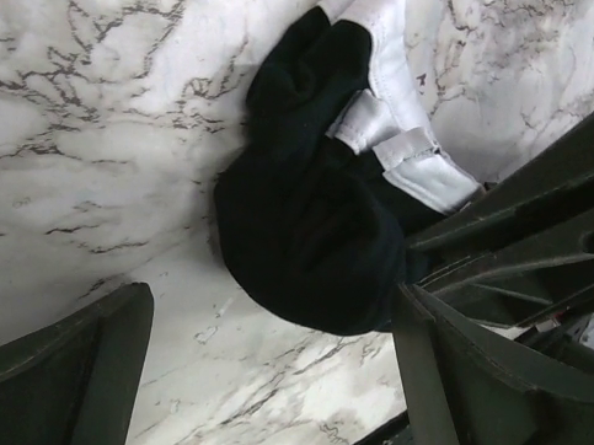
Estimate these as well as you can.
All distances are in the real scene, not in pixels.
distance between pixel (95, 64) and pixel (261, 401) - 15.4 cm.
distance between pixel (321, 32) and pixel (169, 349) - 12.0 cm.
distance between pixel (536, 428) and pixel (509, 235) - 15.6 cm.
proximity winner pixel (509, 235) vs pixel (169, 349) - Pixel (169, 349).
